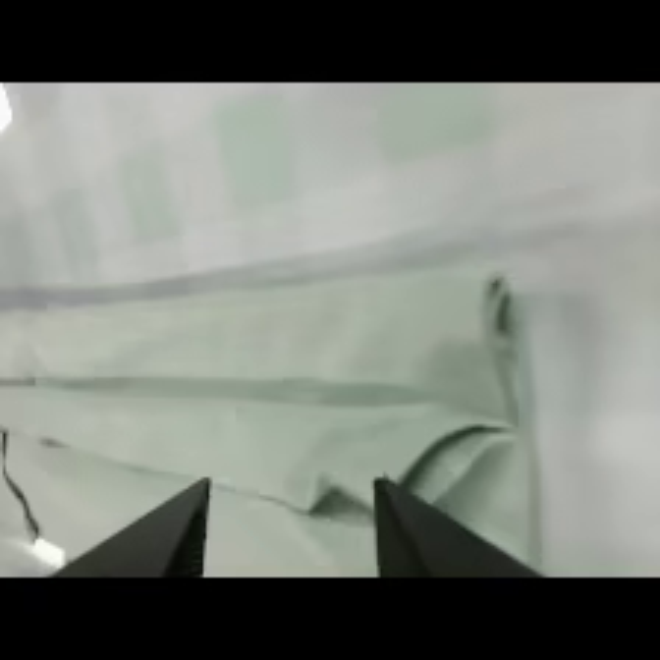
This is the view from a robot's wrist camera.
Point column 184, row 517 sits 16.3 cm from the camera.
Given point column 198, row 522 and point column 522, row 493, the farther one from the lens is point column 522, row 493.
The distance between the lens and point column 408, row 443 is 26.8 cm.
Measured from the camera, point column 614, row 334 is 20.8 cm away.
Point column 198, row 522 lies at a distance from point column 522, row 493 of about 13.0 cm.
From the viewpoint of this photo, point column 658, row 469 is 21.1 cm away.
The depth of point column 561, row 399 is 22.7 cm.
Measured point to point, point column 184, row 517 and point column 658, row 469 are 14.9 cm apart.
